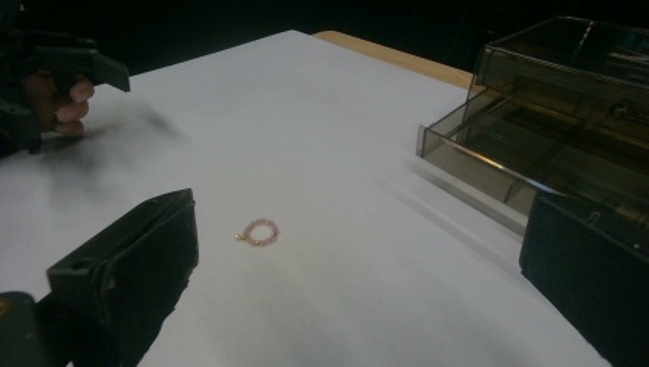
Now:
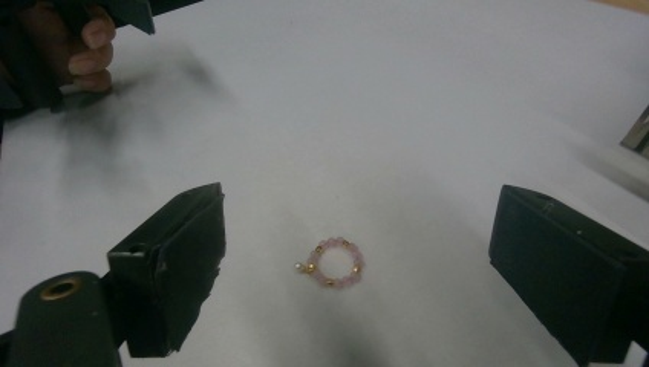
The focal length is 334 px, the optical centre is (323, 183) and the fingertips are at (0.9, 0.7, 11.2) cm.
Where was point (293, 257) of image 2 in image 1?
[233, 231]
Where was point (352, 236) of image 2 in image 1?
[272, 217]
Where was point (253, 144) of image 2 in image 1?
[202, 167]
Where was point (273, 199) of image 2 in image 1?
[218, 199]
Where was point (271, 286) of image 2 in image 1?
[219, 250]
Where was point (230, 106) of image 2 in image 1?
[184, 143]
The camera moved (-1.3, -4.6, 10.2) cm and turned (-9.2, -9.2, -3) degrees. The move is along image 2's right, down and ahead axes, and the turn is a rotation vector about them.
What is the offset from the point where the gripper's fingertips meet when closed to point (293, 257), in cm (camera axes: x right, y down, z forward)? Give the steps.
Same point in image 1: (233, 231)
Lens distortion: small
Corrected for the turn = (233, 231) rotated by (9.2, 9.2, 3) degrees = (288, 173)
Disparity in y = 173 − 257 = -84 px
Pixels from centre = 173 − 183 = -10 px
Depth = (focal length × move down − pixels from centre × move ahead) ÷ disparity = (334 × (-4.6) − (-10) × 10.2) ÷ (-84) = (-1536.4 − (-102)) ÷ (-84) = -1434.4 ÷ (-84) = 17.1 cm
Right of the camera = (x − centre x) × depth ÷ focal length = (293 − 323) × 17.1 ÷ 334 = -1.5 cm
Down from the camera = (y − centre y) × depth ÷ focal length = (257 − 183) × 17.1 ÷ 334 = 3.8 cm
Offset = (right, down, depth) − fingertips = (-1.5, 3.8, 17.1) − (0.9, 0.7, 11.2) = (-2.4, 3.1, 5.9) cm
Is that point where the fingertips would close? no
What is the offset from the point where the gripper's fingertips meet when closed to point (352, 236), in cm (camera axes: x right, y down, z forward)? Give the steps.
Same point in image 1: (272, 217)
Lens distortion: small
Corrected for the turn = (272, 217) rotated by (9.2, 9.2, 3) degrees = (326, 162)
Disparity in y = 162 − 236 = -74 px
Pixels from centre = 162 − 183 = -21 px
Depth = (focal length × move down − pixels from centre × move ahead) ÷ disparity = (334 × (-4.6) − (-21) × 10.2) ÷ (-74) = (-1536.4 − (-214.2)) ÷ (-74) = -1322.2 ÷ (-74) = 17.9 cm
Right of the camera = (x − centre x) × depth ÷ focal length = (352 − 323) × 17.9 ÷ 334 = 1.6 cm
Down from the camera = (y − centre y) × depth ÷ focal length = (236 − 183) × 17.9 ÷ 334 = 2.8 cm
Offset = (right, down, depth) − fingertips = (1.6, 2.8, 17.9) − (0.9, 0.7, 11.2) = (0.7, 2.1, 6.7) cm
Is that point where the fingertips would close? no
